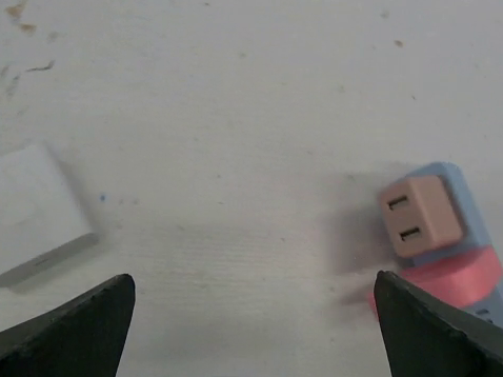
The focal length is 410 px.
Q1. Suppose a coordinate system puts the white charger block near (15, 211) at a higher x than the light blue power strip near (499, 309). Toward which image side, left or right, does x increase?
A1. left

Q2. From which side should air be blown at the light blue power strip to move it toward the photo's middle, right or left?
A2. right

